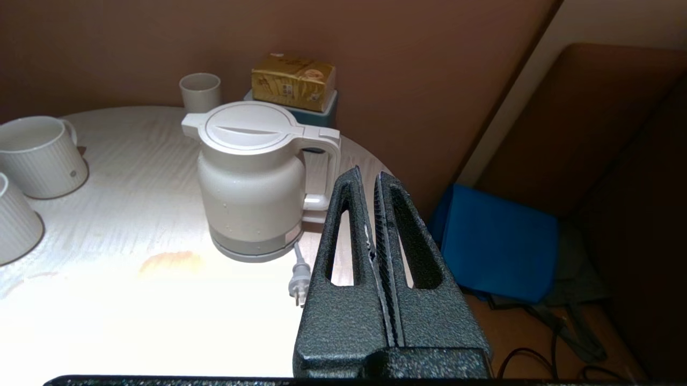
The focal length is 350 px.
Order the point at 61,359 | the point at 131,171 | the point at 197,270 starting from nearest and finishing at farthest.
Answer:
the point at 61,359 → the point at 197,270 → the point at 131,171

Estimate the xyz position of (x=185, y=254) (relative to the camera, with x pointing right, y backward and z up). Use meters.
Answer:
(-0.227, -0.496, -0.084)

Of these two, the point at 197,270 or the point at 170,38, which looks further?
the point at 170,38

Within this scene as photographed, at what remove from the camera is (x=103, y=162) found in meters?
0.614

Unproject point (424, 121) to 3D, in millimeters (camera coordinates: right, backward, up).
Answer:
(189, -808, 175)

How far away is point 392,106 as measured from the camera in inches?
30.63

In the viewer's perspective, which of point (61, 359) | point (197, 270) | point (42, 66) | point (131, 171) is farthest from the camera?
point (42, 66)

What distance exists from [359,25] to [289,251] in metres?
0.438

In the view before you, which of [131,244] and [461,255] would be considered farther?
[461,255]

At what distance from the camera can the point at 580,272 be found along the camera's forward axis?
2.804ft

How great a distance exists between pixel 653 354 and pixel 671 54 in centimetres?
61.3

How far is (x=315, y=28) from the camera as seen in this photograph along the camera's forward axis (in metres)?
0.650

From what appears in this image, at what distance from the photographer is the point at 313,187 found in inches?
24.42

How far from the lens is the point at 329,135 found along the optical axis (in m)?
0.410

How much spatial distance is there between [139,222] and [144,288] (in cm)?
12.1

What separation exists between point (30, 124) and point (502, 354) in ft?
3.194

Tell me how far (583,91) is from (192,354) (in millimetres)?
807

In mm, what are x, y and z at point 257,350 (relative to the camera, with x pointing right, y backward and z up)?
(-102, -409, -183)

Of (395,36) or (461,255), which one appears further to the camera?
(461,255)

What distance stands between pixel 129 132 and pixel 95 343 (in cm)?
43.5

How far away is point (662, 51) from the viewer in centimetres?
64.1

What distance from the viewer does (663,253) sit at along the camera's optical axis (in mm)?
689

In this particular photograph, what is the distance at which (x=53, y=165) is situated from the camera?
51.3cm
